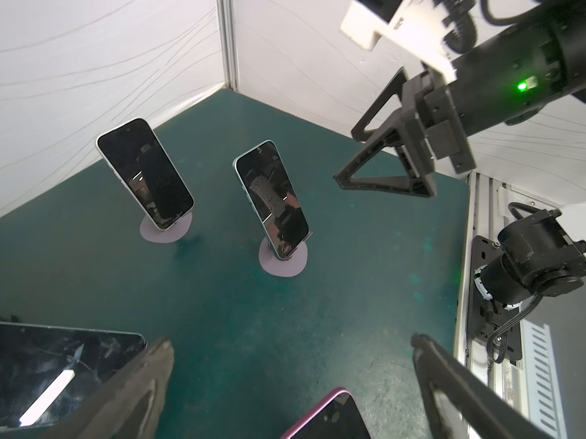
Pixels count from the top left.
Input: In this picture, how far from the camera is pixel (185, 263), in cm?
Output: 39.7 cm.
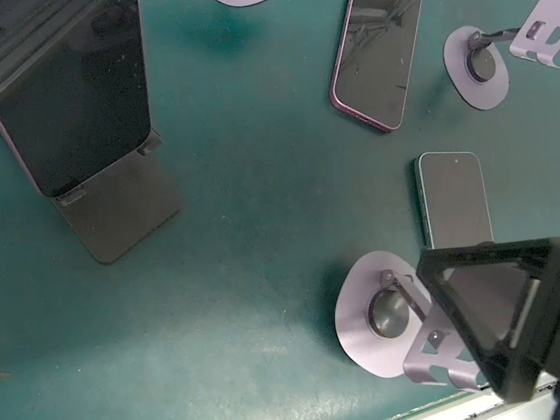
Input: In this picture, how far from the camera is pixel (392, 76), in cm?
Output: 38.0 cm.
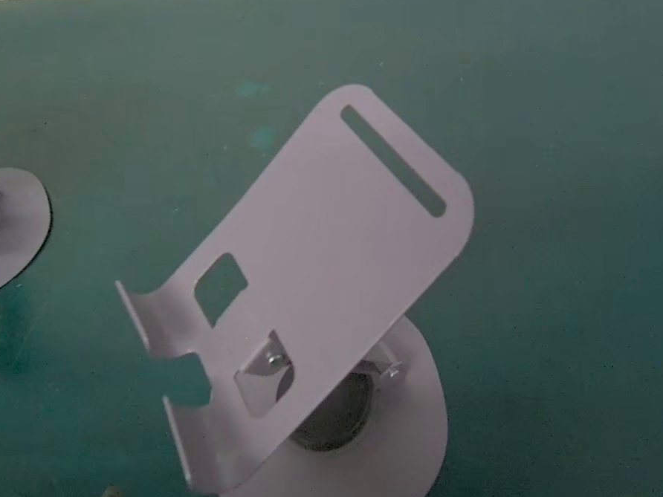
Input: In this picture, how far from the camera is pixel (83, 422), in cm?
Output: 18.7 cm.
